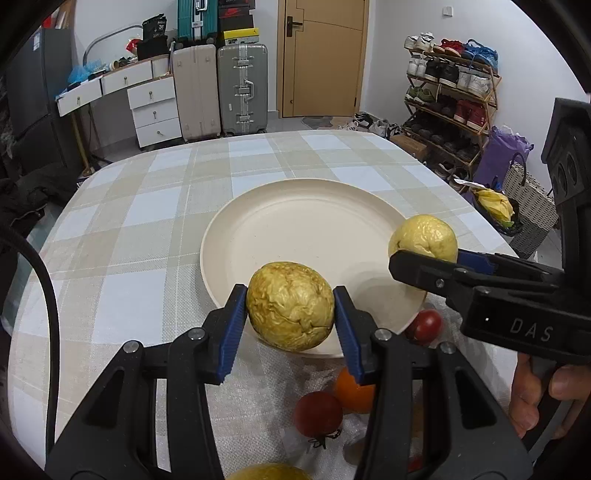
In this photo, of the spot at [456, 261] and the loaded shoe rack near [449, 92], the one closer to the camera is the spot at [456, 261].
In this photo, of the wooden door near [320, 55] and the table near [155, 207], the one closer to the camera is the table.
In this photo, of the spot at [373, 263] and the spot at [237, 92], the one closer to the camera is the spot at [373, 263].
